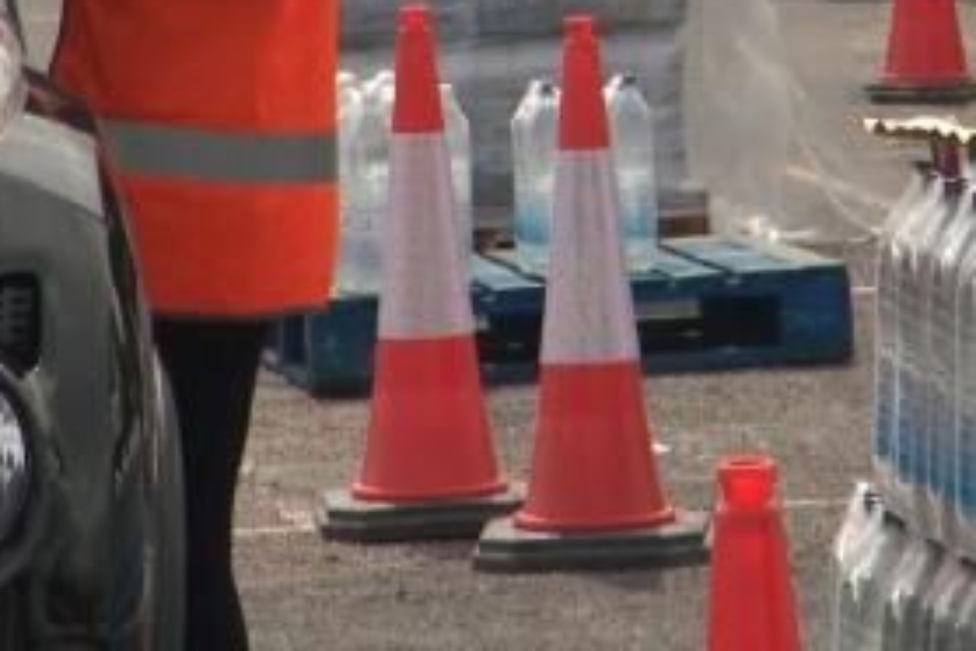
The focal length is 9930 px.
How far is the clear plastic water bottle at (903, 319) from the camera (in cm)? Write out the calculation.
Endpoints: (919, 177), (881, 493)
True size: about 36.5 cm
Size in pixels = sqrt((919 - 881)^2 + (493 - 177)^2) = 318 px
Depth = focal length * true size / size in pixels = 9930 * 36.5 / 318 = 1139.8 cm
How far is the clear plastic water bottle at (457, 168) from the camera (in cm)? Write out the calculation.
Endpoints: (447, 82), (468, 280)
True size: about 40.2 cm
Size in pixels = sqrt((468 - 447)^2 + (280 - 82)^2) = 199 px
Depth = focal length * true size / size in pixels = 9930 * 40.2 / 199 = 2006.0 cm
